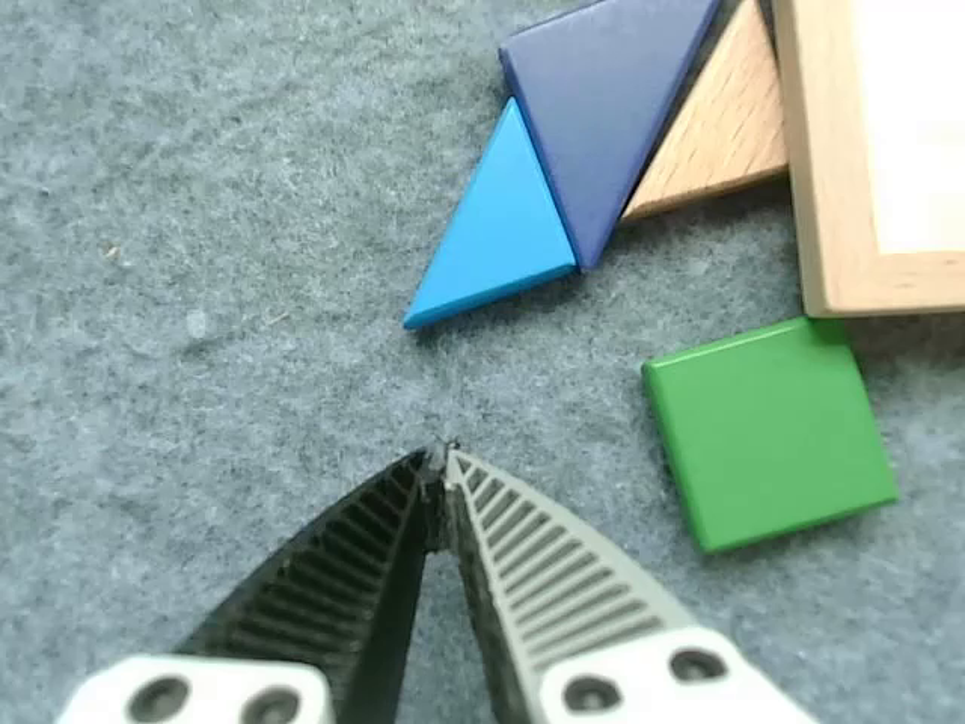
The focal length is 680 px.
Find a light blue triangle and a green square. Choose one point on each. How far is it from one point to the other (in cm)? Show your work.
Light blue triangle: at (498, 230), depth ≈ 12.6 cm
Green square: at (768, 430), depth ≈ 11.8 cm
Gap in the image plane ≈ 5.9 cm
Depth gap = 12.6 − 11.8 = 0.8 cm
Distance = √(gap in the image plane² + depth gap²) = √(5.9² + 0.8²) = 6.0 cm
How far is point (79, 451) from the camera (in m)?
0.142
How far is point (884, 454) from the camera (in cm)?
11.7
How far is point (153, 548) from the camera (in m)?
0.139
